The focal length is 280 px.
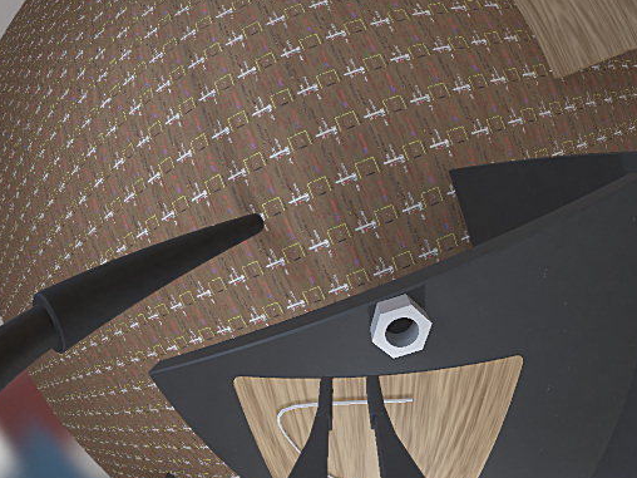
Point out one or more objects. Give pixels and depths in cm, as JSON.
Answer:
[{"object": "nut", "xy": [405, 338], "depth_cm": 18.9}]

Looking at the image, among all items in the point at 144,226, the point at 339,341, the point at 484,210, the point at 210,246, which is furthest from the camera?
the point at 144,226

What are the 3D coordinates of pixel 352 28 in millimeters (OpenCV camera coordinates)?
(121, -921, 952)

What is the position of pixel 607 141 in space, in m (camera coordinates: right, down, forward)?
(1.577, -0.598, 0.847)

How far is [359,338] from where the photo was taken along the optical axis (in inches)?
8.02

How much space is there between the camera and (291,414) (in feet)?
0.743

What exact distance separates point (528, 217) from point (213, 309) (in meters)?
1.324

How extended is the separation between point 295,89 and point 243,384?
1106mm

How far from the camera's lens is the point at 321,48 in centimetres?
98.7

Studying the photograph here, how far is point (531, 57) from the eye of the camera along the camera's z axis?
851mm

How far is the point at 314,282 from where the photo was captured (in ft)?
3.853

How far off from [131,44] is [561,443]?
220.8 cm

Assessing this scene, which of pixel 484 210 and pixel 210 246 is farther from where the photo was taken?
pixel 484 210

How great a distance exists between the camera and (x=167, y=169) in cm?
115.8

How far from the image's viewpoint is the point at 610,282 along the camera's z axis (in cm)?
16.6

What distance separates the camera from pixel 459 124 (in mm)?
981

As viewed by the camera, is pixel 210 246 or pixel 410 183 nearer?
pixel 210 246

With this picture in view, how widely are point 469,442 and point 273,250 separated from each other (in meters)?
1.032
